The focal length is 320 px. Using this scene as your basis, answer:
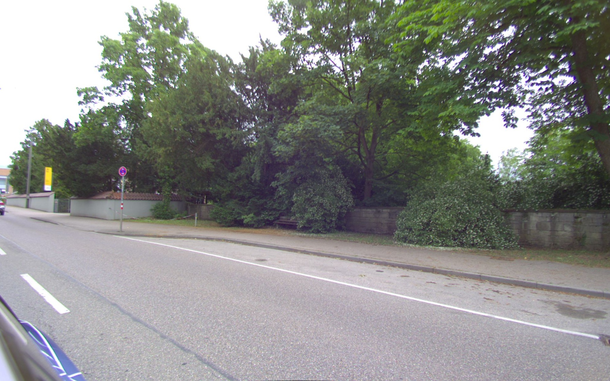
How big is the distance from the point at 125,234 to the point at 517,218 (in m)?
15.9

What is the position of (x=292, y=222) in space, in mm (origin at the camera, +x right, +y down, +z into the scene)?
(-424, 1727, 16917)

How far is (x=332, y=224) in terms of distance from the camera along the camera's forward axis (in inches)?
579

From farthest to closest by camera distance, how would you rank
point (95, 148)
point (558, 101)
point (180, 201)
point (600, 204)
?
point (180, 201) → point (95, 148) → point (558, 101) → point (600, 204)

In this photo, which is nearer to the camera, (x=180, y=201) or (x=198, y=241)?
(x=198, y=241)

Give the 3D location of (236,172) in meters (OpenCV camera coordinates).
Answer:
(-3.54, -0.93, 17.66)

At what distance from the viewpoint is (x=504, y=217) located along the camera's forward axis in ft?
36.2

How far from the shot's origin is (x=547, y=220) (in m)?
11.2

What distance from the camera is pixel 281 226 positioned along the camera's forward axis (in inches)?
677

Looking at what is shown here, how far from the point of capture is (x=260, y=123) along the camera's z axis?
726 inches

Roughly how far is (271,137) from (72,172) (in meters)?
20.1

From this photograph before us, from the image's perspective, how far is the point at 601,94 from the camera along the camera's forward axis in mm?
8959

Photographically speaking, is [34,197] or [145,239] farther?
[34,197]

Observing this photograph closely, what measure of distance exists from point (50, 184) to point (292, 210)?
35.7 metres

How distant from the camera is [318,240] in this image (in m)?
12.8

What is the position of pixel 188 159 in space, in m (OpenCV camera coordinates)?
(-6.36, -1.64, 18.01)

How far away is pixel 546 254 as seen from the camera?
941 centimetres

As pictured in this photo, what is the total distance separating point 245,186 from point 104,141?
11.1 metres

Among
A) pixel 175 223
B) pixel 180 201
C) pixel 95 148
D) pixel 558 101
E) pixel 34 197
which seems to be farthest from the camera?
pixel 34 197

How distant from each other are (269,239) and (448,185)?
7.05 meters

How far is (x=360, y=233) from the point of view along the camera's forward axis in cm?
1530

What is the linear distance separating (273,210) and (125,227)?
8555 millimetres

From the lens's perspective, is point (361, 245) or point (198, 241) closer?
point (361, 245)
